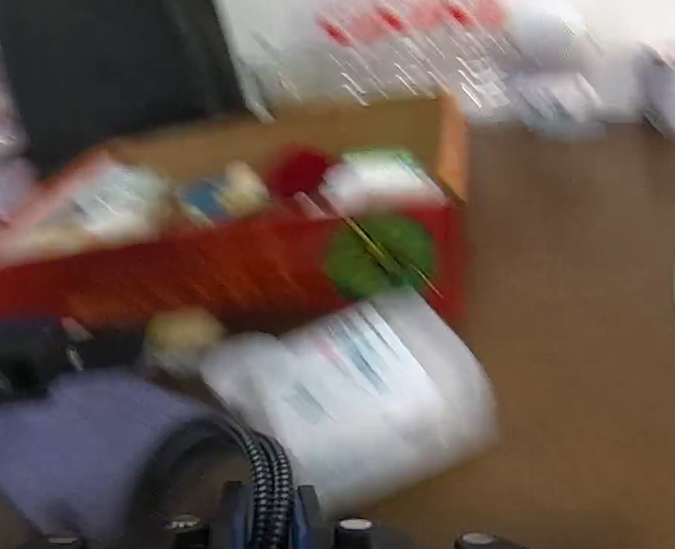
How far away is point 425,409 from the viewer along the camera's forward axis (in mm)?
189

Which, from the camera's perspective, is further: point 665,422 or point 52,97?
point 52,97

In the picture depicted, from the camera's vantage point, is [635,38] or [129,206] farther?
[635,38]

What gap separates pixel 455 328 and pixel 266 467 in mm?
173

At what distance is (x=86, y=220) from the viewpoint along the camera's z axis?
403 mm

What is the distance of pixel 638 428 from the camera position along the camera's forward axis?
20.6 centimetres

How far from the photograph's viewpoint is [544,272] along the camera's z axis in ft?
1.038

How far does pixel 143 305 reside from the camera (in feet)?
1.057

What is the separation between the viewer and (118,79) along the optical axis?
0.549 m

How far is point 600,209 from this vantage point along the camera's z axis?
14.63 inches

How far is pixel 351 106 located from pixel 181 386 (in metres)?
0.287

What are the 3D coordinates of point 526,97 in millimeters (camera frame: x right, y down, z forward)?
(196, -186, 542)

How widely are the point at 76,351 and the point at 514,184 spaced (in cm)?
35.0

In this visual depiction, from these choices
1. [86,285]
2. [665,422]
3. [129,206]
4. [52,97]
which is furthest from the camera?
[52,97]

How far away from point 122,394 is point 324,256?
0.423 feet

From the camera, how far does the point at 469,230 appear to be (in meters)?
0.375

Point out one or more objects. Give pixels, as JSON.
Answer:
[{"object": "braided black cable", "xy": [260, 502]}, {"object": "clear plastic packet", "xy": [364, 394]}]

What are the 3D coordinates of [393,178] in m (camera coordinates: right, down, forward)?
(0.040, -0.068, 0.397)
